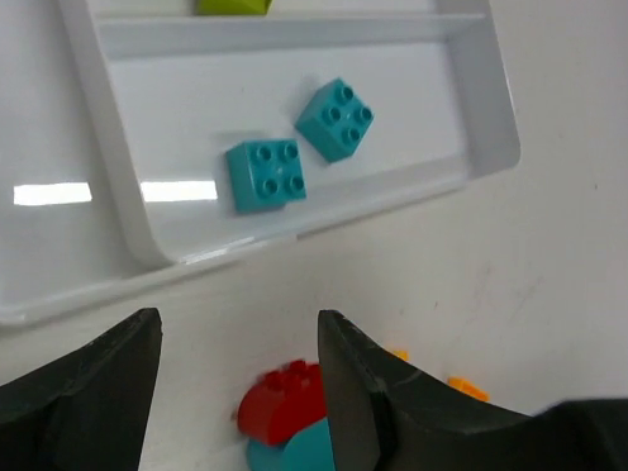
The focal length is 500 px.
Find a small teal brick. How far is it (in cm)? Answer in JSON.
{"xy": [336, 120], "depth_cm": 26.3}
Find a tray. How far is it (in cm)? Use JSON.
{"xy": [55, 101], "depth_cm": 21.3}
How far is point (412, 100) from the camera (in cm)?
32.5
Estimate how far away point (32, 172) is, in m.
0.208
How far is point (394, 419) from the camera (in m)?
0.070
